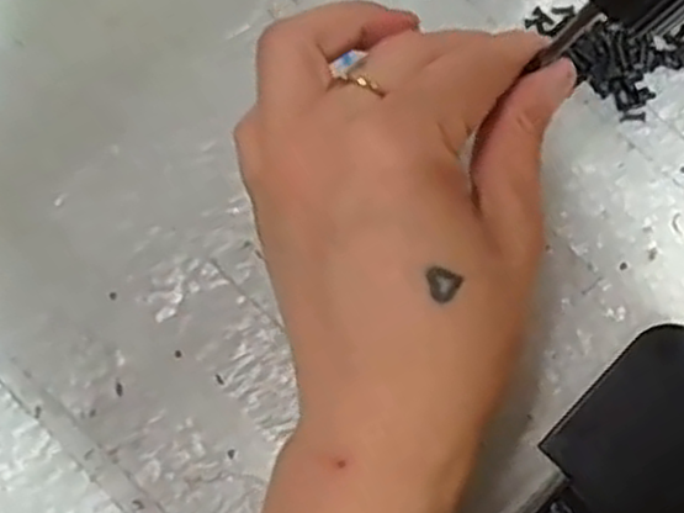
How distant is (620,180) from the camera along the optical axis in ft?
0.994

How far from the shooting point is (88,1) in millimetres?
353

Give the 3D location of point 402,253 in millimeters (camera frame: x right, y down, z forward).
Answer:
(15, 0, 208)

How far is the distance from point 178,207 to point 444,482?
154mm

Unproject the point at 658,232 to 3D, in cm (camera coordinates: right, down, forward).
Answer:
(10.8, -0.8, 29.7)

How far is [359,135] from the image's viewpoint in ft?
0.687

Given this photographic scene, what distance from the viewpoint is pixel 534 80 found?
247mm

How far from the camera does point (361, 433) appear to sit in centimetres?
21.5

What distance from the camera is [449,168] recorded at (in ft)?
0.690

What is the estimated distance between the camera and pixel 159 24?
13.68 inches

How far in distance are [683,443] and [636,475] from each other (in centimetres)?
1.7

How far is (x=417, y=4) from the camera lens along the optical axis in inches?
12.92

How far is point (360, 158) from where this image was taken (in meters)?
0.209

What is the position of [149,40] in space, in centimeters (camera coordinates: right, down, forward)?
(-6.4, -7.5, 34.5)

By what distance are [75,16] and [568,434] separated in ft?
0.746
